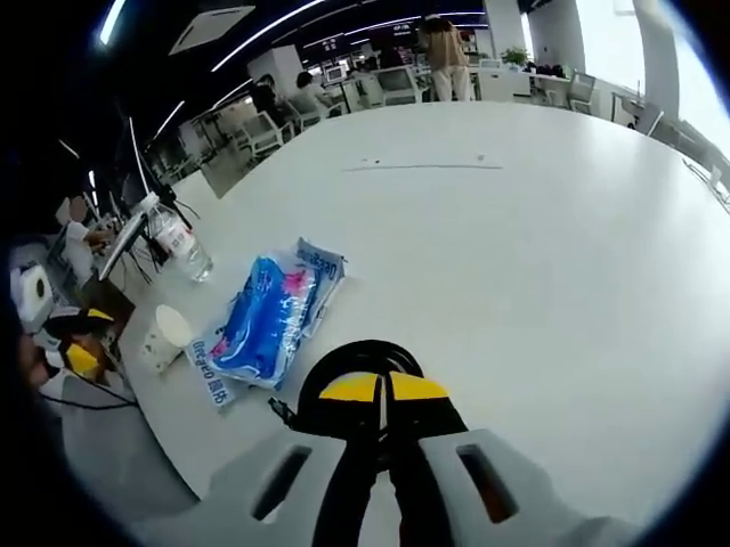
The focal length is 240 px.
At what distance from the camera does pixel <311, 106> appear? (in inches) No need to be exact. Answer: I'd estimate 93 in.
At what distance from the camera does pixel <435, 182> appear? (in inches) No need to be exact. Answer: I'd estimate 14 in.
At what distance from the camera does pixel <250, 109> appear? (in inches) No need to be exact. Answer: I'd estimate 152 in.
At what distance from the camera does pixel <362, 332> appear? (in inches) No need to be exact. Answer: I'd estimate 8 in.
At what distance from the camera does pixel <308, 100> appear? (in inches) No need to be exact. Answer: I'd estimate 91 in.
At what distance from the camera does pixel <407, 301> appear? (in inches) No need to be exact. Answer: I'd estimate 9 in.
